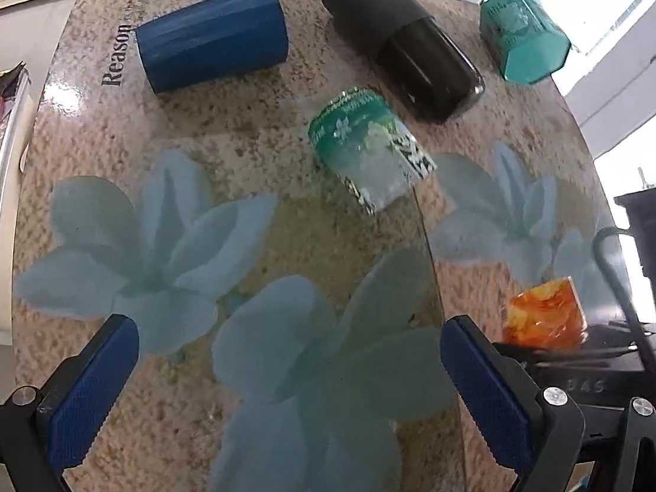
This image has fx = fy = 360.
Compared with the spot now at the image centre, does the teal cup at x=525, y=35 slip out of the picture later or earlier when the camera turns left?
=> earlier
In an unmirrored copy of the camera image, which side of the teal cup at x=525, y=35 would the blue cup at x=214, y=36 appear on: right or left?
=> left
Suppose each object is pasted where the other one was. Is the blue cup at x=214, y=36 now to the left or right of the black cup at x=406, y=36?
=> right
